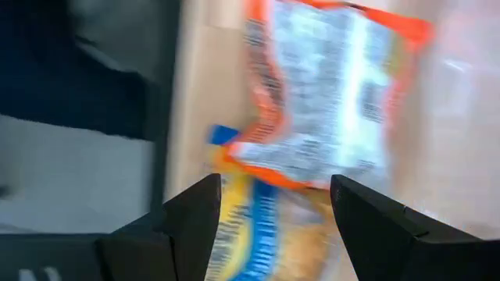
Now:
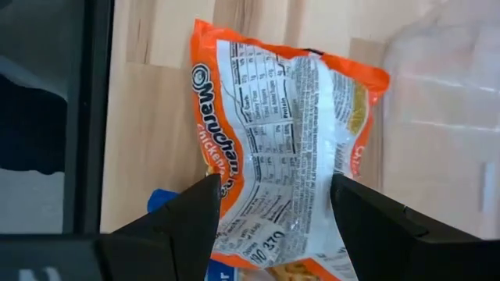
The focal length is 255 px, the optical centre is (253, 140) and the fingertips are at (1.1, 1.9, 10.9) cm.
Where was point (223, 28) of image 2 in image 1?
out of view
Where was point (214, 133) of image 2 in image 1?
[263, 76]
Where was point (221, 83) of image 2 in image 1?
[271, 34]
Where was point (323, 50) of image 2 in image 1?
[365, 6]
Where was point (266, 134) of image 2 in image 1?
[307, 75]
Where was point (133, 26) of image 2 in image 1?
out of view
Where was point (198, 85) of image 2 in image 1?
[250, 36]
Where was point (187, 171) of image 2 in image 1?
[241, 108]
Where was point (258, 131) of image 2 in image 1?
[301, 71]
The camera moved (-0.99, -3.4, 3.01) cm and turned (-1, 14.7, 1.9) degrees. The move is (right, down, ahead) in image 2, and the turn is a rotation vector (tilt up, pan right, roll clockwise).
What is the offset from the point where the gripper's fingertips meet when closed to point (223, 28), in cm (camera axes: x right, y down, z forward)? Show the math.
Match in image 1: out of view, so can't triangulate
Estimated depth ~ 13.3 cm
Right of the camera = (x - centre x) * depth / focal length = (223 - 253) * 13.3 / 255 = -1.6 cm
Down from the camera = (y - centre y) * depth / focal length = (28 - 140) * 13.3 / 255 = -5.8 cm
Offset = (right, down, depth) - fingertips = (-1.6, -5.8, 13.3) - (1.1, 1.9, 10.9) = (-2.7, -7.7, 2.4) cm
If I closed now, would that point be between the fingertips? no
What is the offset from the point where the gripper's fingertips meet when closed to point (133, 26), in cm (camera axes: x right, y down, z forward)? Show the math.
Match in image 1: out of view, so can't triangulate
Estimated depth ~ 13.7 cm
Right of the camera ~ -6.6 cm
Down from the camera ~ -6.2 cm
Offset = (right, down, depth) - fingertips = (-6.6, -6.2, 13.7) - (1.1, 1.9, 10.9) = (-7.7, -8.1, 2.8) cm
If I closed now, would that point be between the fingertips? no
